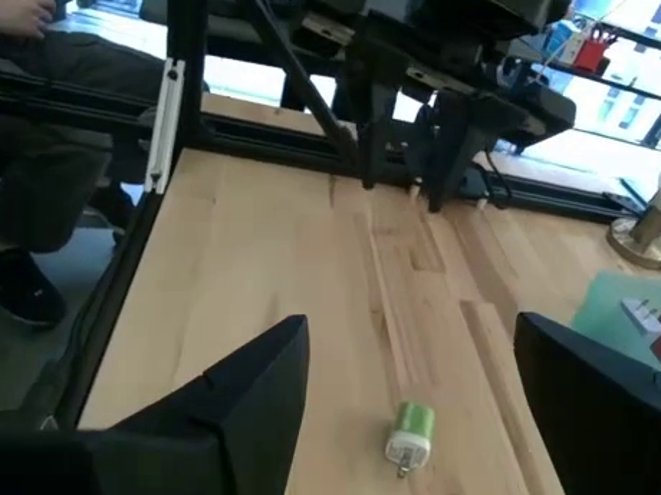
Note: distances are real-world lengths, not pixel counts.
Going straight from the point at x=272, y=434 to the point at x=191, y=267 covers 0.384 m.
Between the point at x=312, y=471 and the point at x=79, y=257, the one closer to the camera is the point at x=312, y=471.
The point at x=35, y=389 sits 0.284 m from the camera.
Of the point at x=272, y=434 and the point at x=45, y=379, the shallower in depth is the point at x=272, y=434.
